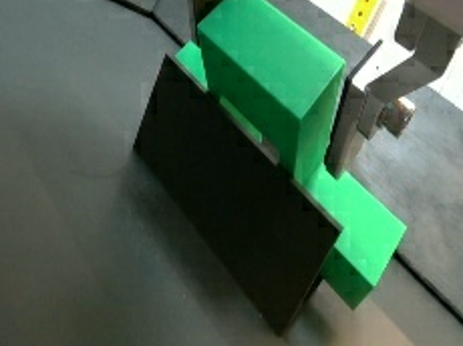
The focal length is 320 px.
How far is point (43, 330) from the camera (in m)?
0.09
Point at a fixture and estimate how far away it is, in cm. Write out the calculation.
Position in the image: (236, 204)
Edges: (193, 222), (264, 159)
Span in pixels = sqrt((264 - 193)^2 + (222 - 159)^2) = 95 px
Actual span: about 4.9 cm
Distance from the camera = focal length * actual span / span in pixels = 320 * 4.9 / 95 = 16.5 cm
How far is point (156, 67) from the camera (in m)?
0.34
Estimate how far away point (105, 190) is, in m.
0.15
